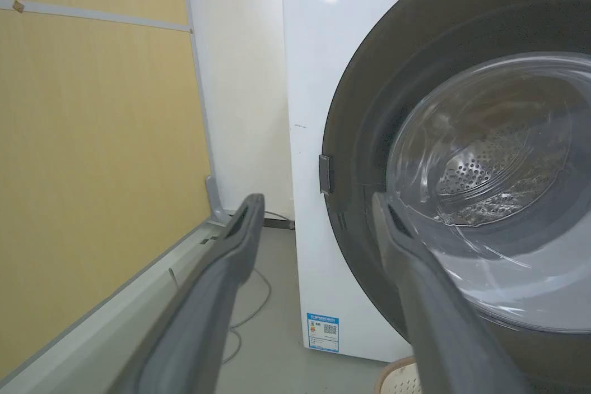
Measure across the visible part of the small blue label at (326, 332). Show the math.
Real size ≈ 6.5 cm
Edge pixels: (308, 332), (338, 333)
Size in pixels = √((338 − 308)² + (333 − 332)²) = 30 px
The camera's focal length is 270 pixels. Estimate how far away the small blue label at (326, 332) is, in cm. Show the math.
Depth = focal length × real size / size in pixels = 270 × 6.5 / 30 = 58.5 cm
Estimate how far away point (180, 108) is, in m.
0.888
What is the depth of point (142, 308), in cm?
76.9
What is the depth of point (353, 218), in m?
0.419
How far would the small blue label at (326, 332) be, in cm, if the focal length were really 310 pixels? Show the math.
Depth = focal length × real size / size in pixels = 310 × 6.5 / 30 = 67.2 cm
